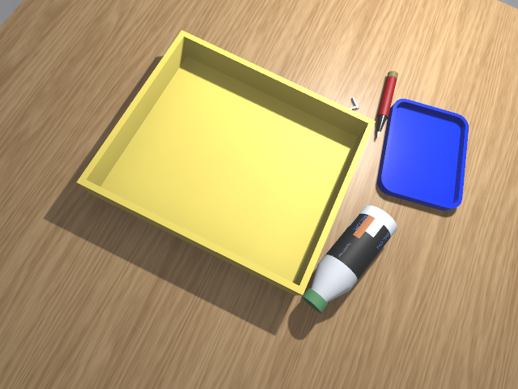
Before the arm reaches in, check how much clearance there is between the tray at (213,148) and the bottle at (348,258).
4 millimetres
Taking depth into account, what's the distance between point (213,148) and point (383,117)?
256 millimetres
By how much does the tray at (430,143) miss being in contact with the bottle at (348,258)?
46 millimetres
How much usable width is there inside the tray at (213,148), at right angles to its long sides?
237 millimetres
